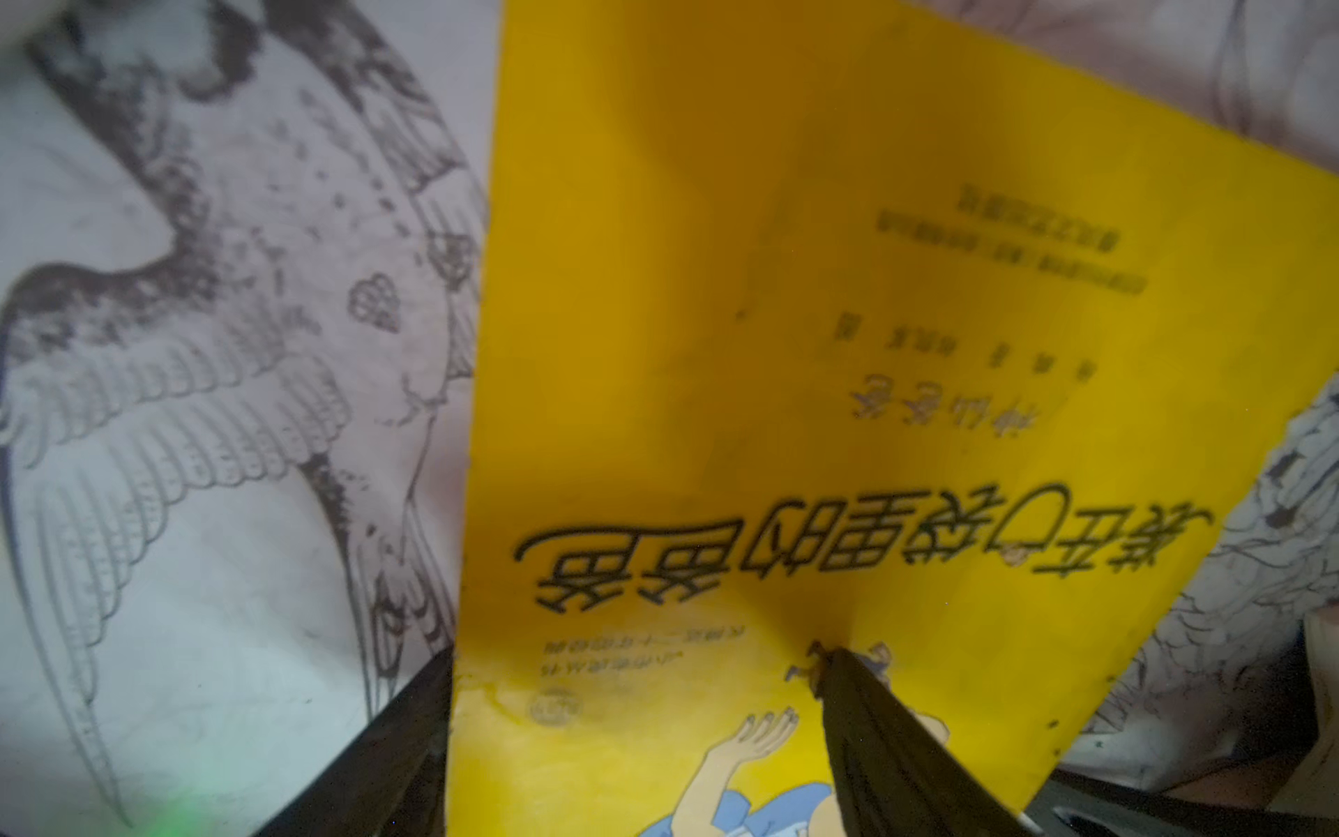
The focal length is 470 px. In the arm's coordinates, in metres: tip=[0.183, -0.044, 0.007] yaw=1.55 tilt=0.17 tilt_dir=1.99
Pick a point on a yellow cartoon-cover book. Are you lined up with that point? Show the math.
Yellow cartoon-cover book: at (723, 291)
Where the gripper would land: (648, 675)
Offset right in the picture ≈ 0.011 m
Offset up in the picture ≈ 0.072 m
Picture right, in the arm's axes = (cos(yaw), sin(yaw)) = (cos(1.55), sin(1.55)) = (0.021, 1.000)
Picture up, in the arm's axes = (-sin(yaw), cos(yaw)) = (-1.000, 0.021)
Move = offset right × picture right + offset up × picture up = 0.011 × (0.021, 1.000) + 0.072 × (-1.000, 0.021) = (-0.072, 0.013) m
Target = tip + move = (0.183, -0.044) + (-0.072, 0.013) = (0.111, -0.031) m
Length of the move = √((-0.072)² + 0.013²) = 0.073 m
Lined up (within 0.02 m)? 0.073 ≥ 0.02, so no
